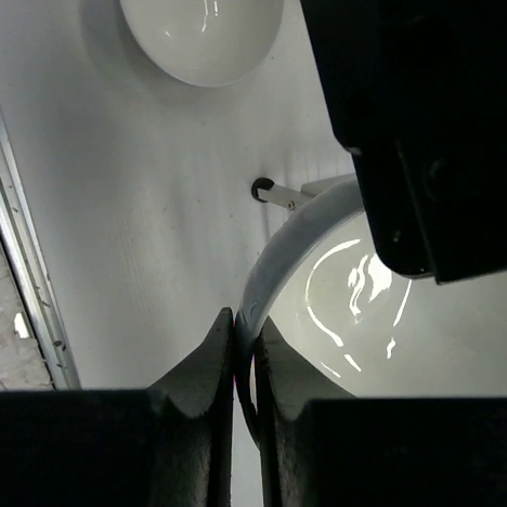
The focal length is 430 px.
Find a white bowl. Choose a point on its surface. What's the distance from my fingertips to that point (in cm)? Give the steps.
Where the fingertips would meet: at (246, 305), depth ~ 14.9 cm
White bowl: at (206, 35), depth ~ 33.6 cm
Ahead = object depth - fingertip depth = 33.6 - 14.9 = 18.7 cm
Right of the fingertips ~ -3.3 cm
Down from the fingertips ~ -19.1 cm
Straight-line distance = sqrt(ahead**2 + right**2 + down**2) = sqrt(18.7**2 + (-3.3)**2 + (-19.1)**2) = 26.9 cm
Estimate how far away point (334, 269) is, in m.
0.159
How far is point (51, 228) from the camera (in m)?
0.323
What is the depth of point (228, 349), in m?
0.103
